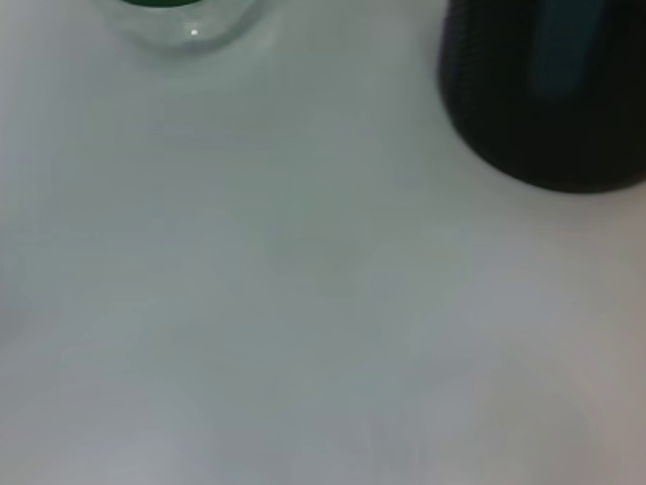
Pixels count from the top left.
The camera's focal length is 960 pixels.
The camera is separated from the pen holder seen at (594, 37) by 21.4 cm.
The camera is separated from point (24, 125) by 30.0 cm.
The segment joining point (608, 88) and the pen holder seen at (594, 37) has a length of 2.2 cm.
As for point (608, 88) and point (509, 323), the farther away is point (509, 323).
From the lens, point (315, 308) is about 27.5 cm away.
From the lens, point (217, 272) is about 28.0 cm away.
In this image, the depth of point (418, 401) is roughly 26.5 cm.
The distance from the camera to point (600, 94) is 23.6 cm.
